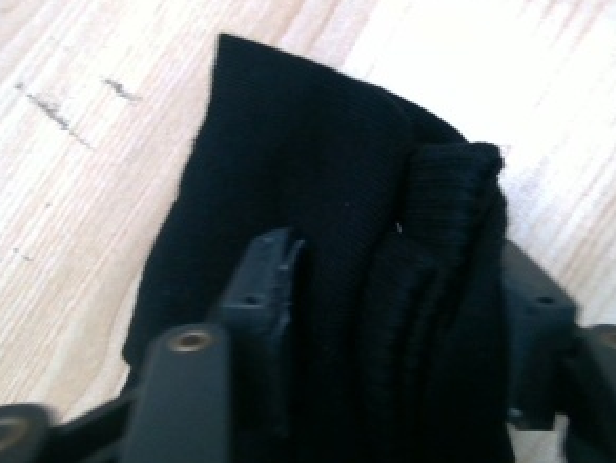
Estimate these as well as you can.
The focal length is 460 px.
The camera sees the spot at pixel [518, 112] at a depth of 11.6 cm.
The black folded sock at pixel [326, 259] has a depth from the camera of 9.5 cm.
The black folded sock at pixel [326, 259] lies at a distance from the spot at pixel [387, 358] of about 2.3 cm.
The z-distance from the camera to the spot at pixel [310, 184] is 10.3 cm.
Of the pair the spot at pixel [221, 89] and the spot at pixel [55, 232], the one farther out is the spot at pixel [55, 232].
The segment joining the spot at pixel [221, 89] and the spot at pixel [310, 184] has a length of 4.0 cm.
